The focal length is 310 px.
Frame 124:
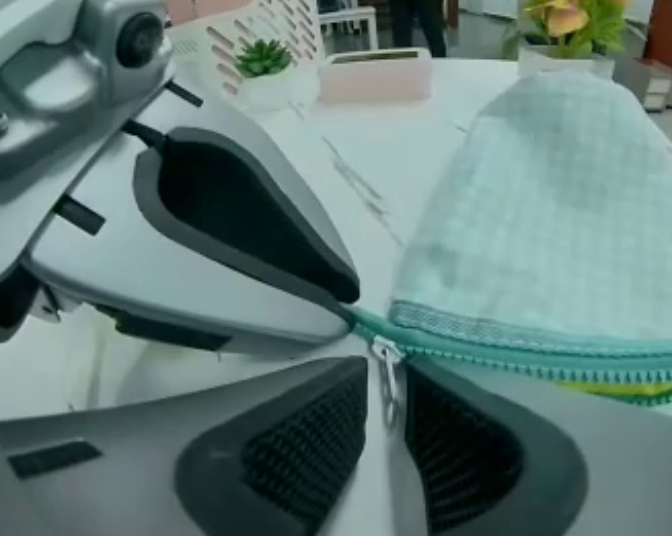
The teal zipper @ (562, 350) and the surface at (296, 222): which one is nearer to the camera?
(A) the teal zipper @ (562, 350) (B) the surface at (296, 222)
A
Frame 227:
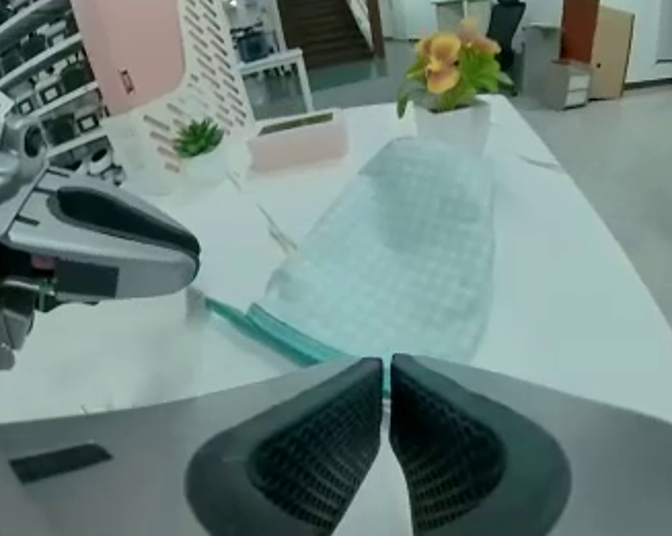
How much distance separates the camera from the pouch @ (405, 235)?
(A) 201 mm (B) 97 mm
A
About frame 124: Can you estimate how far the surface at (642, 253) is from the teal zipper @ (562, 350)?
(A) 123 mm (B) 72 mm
B
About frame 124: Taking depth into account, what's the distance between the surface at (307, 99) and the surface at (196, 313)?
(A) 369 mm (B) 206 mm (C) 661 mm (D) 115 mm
A
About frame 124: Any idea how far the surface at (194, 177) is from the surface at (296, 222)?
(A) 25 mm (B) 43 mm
B
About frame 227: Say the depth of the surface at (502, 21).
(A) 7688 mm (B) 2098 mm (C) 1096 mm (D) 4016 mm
B
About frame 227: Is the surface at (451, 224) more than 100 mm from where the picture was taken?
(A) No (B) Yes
B
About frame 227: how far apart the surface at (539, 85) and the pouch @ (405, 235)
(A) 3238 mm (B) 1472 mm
A
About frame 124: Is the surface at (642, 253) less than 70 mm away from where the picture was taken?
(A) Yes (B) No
B
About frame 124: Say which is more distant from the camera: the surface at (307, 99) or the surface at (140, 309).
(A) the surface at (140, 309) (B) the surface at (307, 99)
B
